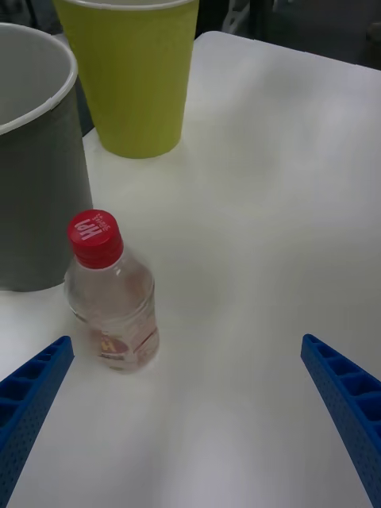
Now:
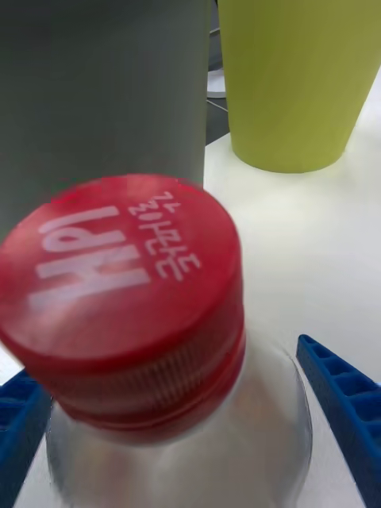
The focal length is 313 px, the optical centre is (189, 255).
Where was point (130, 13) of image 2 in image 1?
[46, 123]
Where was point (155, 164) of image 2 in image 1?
[64, 182]
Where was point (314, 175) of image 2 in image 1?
[162, 157]
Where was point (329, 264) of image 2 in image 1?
[178, 218]
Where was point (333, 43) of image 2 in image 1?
[152, 76]
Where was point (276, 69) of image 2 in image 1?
[120, 91]
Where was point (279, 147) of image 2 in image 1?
[134, 141]
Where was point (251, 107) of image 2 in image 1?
[107, 115]
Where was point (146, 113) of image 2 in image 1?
[56, 160]
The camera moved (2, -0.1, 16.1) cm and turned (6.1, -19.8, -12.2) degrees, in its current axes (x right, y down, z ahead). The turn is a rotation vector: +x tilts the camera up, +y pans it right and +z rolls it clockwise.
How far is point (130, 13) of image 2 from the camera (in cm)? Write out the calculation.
Same point in image 1: (46, 123)
Lens distortion: too large to triangulate
Depth by eye ≈ 11.0 cm
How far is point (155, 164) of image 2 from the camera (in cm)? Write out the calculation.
Same point in image 1: (64, 182)
Lens distortion: small
Corrected for the turn = (64, 182) rotated by (-6.1, 19.8, 12.2) degrees = (192, 208)
Parallax in y = 208 - 164 = 44 px
Pixels from centre = 208 - 255 = -47 px
Depth = (focal length * move down - pixels from centre * move ahead) / parallax = (313 * (-0.1) - (-47) * 16.1) / 44 = (-31.3 - (-756.7)) / 44 = 725.4 / 44 = 16.5 cm
